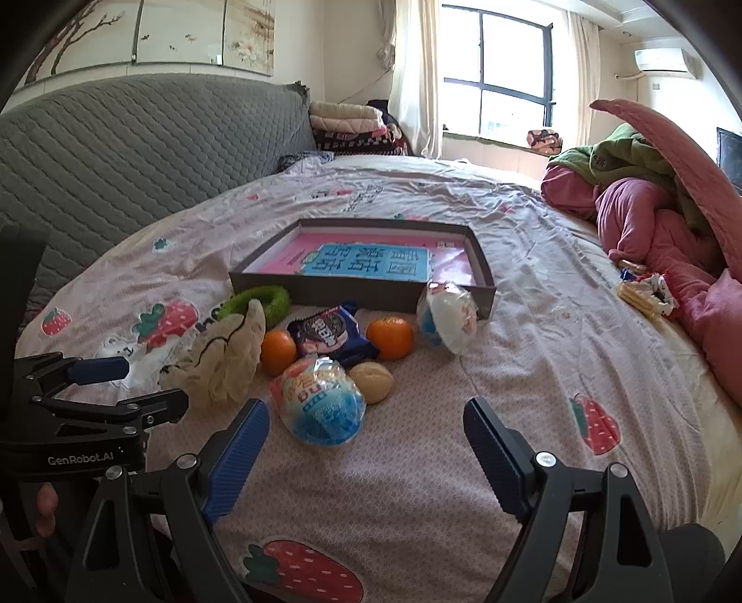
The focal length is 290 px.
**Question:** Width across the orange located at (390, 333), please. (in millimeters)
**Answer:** 34 mm

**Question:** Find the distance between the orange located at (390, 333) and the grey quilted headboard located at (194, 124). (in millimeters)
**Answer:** 1084 mm

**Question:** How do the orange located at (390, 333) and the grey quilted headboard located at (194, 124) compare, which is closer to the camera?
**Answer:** The orange

